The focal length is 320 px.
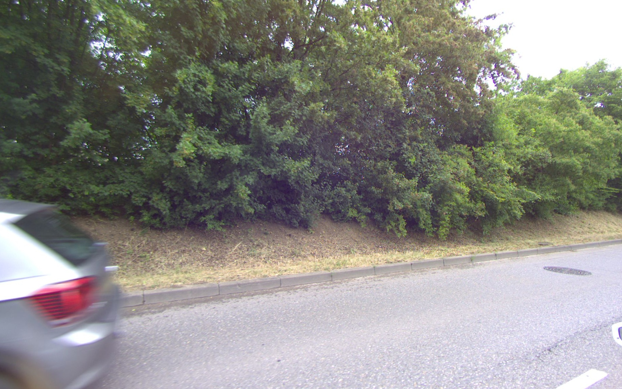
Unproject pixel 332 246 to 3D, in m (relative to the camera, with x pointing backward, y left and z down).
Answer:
(-7.91, -0.52, 1.22)

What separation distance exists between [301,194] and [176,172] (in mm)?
2997

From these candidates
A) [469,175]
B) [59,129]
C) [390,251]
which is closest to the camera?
[59,129]

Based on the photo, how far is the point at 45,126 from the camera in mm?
6190

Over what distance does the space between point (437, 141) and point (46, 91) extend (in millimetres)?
10800

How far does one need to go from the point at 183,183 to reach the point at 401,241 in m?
5.80

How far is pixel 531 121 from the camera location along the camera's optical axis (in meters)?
12.6

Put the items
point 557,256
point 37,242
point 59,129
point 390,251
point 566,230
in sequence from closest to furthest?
point 37,242 < point 59,129 < point 390,251 < point 557,256 < point 566,230

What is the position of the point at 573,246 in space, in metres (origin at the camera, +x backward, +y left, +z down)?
(-10.29, -8.41, 1.60)

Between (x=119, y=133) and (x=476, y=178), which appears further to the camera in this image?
(x=476, y=178)

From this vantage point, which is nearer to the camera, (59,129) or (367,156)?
(59,129)

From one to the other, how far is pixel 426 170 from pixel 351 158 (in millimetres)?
2320

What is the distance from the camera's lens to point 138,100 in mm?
5587

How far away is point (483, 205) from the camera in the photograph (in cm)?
1052

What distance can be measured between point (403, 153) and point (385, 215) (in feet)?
5.80

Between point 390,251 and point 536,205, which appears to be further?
point 536,205

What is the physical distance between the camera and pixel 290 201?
8633 mm

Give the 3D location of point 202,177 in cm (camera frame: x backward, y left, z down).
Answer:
(-658, 220, -33)

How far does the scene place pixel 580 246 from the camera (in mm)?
10348

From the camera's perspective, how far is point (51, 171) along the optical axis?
5.84 meters

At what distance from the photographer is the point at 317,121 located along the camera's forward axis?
719 centimetres

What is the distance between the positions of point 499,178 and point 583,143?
13.7 feet

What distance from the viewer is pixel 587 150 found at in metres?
12.0
